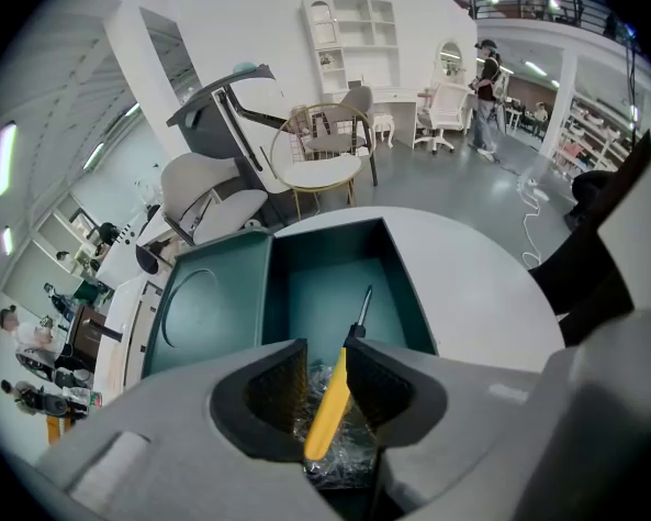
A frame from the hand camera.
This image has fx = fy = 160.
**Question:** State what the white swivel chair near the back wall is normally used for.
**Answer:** It is normally used for sitting on, such as at a desk.

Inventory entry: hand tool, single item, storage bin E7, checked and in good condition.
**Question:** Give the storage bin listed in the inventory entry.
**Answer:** The storage bin listed is E7.

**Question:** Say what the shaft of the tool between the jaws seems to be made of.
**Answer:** Shiny metal

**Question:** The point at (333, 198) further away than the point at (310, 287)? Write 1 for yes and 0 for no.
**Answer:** 1

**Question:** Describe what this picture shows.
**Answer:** A gripper holds a yellow-handled screwdriver over an open green box on a white table, in a large room with chairs, shelves and several people.

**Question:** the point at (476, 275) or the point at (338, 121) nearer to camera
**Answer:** the point at (476, 275)

